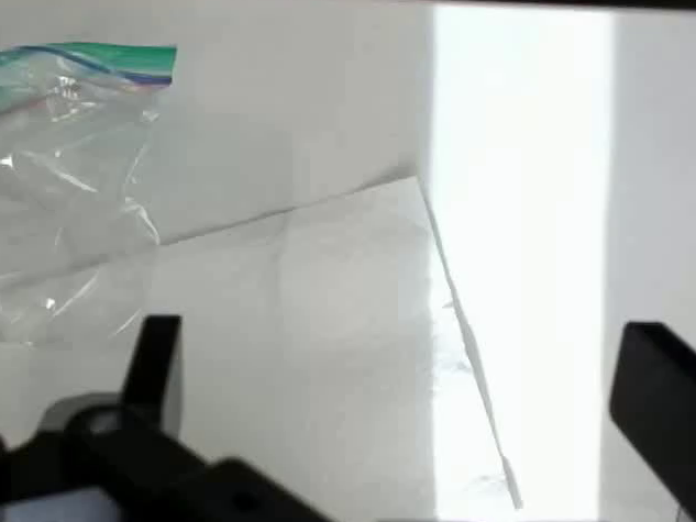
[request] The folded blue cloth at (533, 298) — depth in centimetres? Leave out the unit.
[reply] folded blue cloth not visible
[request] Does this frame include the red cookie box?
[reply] no
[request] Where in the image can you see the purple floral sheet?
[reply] no purple floral sheet in view
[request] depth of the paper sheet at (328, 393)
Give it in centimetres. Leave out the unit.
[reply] 37.3
